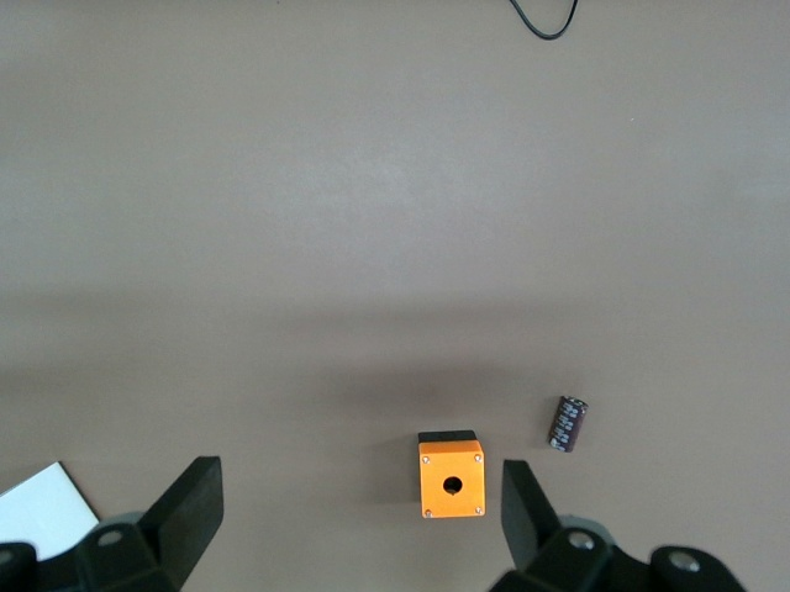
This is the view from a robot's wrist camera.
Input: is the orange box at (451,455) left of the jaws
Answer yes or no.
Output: No
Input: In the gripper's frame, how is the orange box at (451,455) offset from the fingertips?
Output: Right 7.4 cm; down 16.3 cm; forward 36.1 cm
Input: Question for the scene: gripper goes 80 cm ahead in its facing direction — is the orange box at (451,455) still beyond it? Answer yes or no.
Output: No
